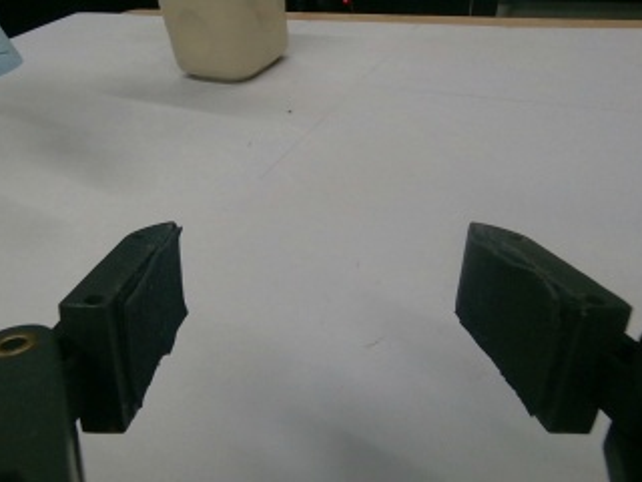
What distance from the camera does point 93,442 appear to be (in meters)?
0.132

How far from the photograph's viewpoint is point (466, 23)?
17.23 inches

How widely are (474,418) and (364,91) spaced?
9.46 inches

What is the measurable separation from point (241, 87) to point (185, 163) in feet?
0.369

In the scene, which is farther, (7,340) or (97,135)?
(97,135)

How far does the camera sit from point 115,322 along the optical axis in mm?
66

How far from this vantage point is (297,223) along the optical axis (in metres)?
0.207

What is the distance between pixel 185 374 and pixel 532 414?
11.0 cm

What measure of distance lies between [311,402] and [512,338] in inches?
2.92

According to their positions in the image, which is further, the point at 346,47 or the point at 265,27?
the point at 346,47

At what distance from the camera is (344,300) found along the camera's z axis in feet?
0.559

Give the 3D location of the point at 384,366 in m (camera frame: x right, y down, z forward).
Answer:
(0.021, 0.042, 0.148)

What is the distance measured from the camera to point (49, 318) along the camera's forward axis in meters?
0.172

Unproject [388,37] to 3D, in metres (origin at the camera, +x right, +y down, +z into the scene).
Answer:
(0.060, -0.184, 0.399)

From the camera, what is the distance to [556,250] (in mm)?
183

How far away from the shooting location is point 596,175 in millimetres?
218

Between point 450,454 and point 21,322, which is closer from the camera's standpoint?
point 450,454
